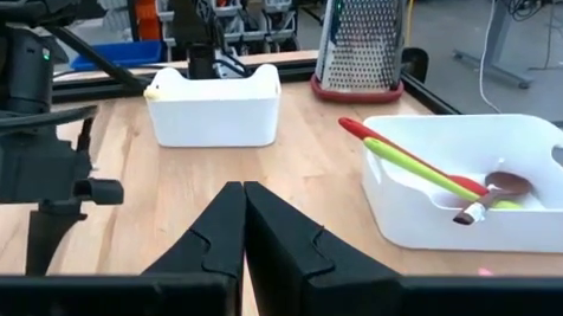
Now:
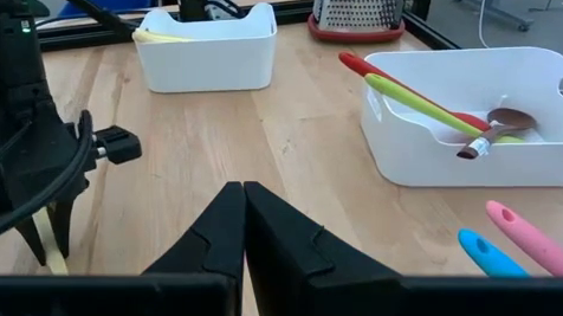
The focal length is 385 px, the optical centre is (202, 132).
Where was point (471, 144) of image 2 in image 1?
[467, 210]
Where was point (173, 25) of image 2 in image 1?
[182, 83]
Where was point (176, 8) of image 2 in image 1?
[185, 65]
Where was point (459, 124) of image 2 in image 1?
[456, 188]
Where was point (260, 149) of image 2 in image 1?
hidden
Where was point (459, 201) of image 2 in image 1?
[460, 265]
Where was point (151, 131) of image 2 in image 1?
[159, 186]
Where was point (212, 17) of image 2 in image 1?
[219, 74]
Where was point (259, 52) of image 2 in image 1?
[264, 111]
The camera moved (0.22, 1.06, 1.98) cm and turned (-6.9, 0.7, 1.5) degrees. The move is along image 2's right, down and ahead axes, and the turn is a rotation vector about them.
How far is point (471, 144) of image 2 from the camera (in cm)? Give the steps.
Match in image 1: (467, 210)
Lens distortion: small
Corrected for the turn = (467, 210) rotated by (6.9, -0.7, -1.5) degrees = (457, 156)
Parallax in x = 457 − 471 = -14 px
Pixels from centre = 457 − 202 = 255 px
Depth = (focal length × move right − pixels from centre × move ahead) / parallax = (385 × 0.22 − 255 × 1.98) / (-14) = (84.7 − 504.9) / (-14) = -420.2 / (-14) = 30.0 cm
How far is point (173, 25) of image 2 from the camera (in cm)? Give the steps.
Match in image 1: (182, 83)
Lens distortion: small
Corrected for the turn = (182, 83) rotated by (6.9, -0.7, -1.5) degrees = (175, 35)
Parallax in y = 35 − 25 = 10 px
Pixels from centre = 35 − 132 = -97 px
Depth = (focal length × move down − pixels from centre × move ahead) / parallax = (385 × 1.06 − (-97) × 1.98) / 10 = (408.1 − (-192.06)) / 10 = 600.16 / 10 = 60.0 cm
